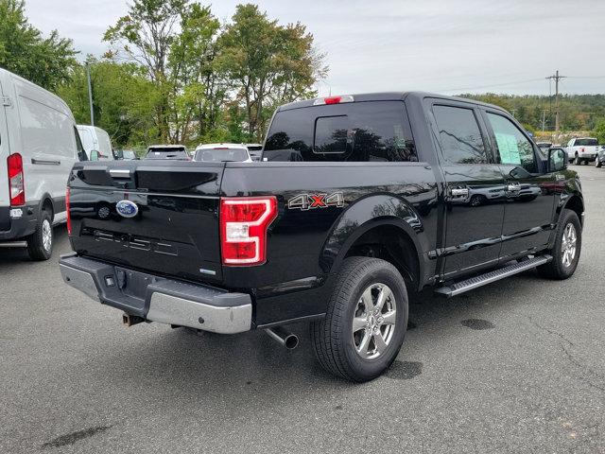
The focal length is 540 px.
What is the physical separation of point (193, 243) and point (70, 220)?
4.62 ft

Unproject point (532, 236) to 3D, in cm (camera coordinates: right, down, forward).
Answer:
(225, 10, 529)

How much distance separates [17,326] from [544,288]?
5.21 meters

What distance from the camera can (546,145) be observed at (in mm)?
11914

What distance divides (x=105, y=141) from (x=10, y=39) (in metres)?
10.9

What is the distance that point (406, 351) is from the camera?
13.3ft

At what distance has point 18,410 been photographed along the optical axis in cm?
318

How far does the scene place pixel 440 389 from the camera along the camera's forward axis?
11.2 feet

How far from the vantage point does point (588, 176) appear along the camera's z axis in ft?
87.7

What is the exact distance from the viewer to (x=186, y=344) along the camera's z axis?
4219 mm

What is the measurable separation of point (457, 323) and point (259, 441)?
8.08 ft

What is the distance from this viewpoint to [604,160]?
34688 mm

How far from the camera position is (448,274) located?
4.24 metres

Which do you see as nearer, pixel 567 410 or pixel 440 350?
pixel 567 410

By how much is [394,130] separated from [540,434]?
91.3 inches

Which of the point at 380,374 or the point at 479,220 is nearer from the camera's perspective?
the point at 380,374

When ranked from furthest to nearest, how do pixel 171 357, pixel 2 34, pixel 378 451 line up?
pixel 2 34 > pixel 171 357 > pixel 378 451

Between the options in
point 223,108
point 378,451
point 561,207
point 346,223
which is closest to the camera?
point 378,451

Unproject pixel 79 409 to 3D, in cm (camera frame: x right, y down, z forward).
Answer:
(-131, 107, 320)

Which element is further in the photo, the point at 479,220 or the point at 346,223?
the point at 479,220

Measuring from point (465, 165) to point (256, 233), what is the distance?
2.25 metres

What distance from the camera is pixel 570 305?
5.18 metres

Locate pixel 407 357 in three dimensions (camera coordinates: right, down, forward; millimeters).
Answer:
(766, 951, 3936)
